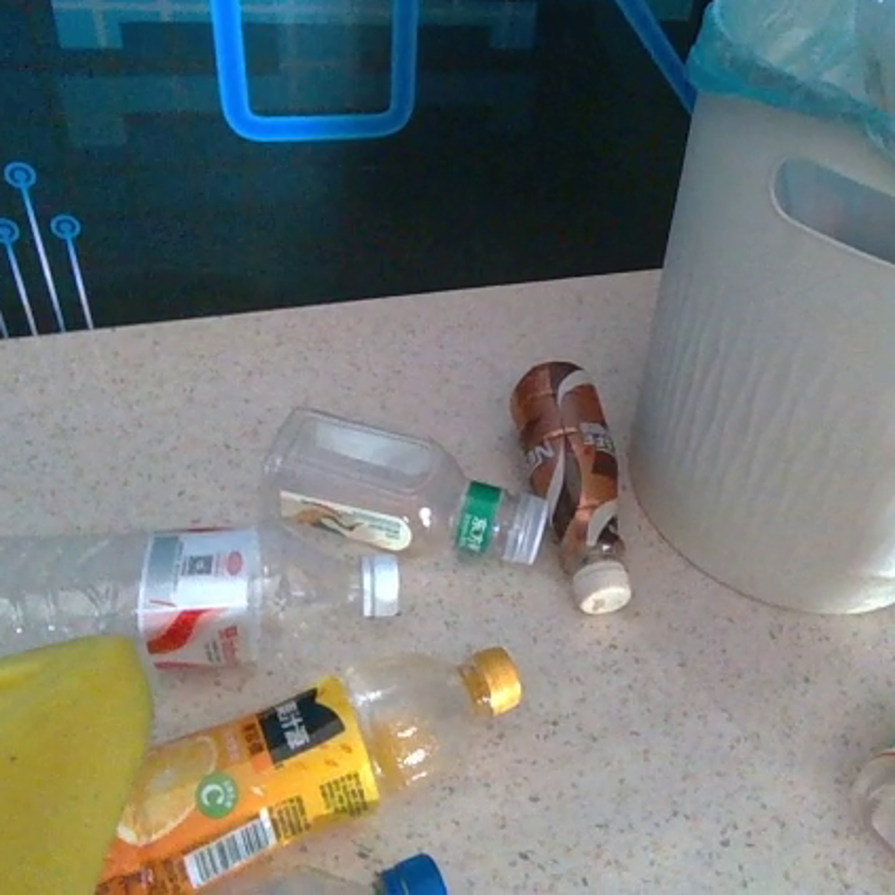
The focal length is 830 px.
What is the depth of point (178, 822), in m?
0.313
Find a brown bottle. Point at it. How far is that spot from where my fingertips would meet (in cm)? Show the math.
Where the fingertips would meet: pixel (552, 688), depth ≈ 9.3 cm
Brown bottle: pixel (557, 409), depth ≈ 52.7 cm
Forward = object depth - fingertip depth = 52.7 - 9.3 = 43.4 cm
Right of the fingertips ≈ 0.9 cm
Down from the fingertips ≈ -1.9 cm
Total distance = √(forward² + right² + down²) = √(43.4² + 0.9² + (-1.9)²) = 43.5 cm
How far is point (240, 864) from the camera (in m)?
0.327
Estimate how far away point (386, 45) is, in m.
0.566
